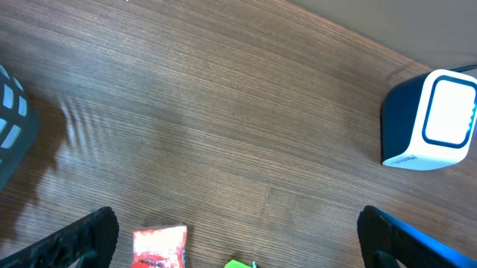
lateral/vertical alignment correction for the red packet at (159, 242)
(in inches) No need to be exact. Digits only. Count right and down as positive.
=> -3, 5
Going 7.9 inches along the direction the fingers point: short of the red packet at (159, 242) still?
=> No
